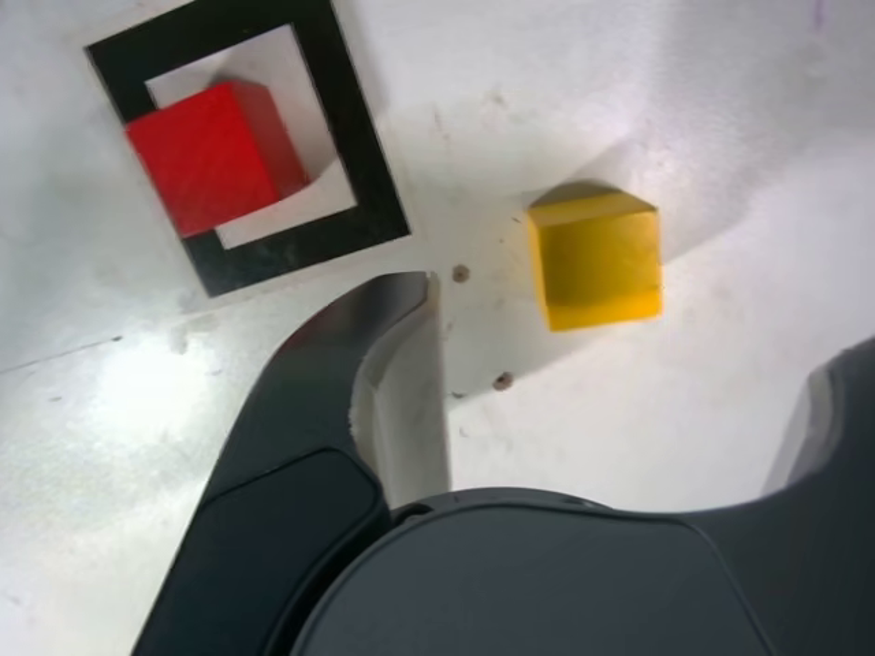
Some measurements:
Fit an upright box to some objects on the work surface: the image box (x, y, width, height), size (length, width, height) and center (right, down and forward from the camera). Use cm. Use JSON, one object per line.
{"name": "yellow cube", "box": [528, 191, 134, 140], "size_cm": [4.2, 4.0, 4.1], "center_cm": [5.6, -2.8, 20.1]}

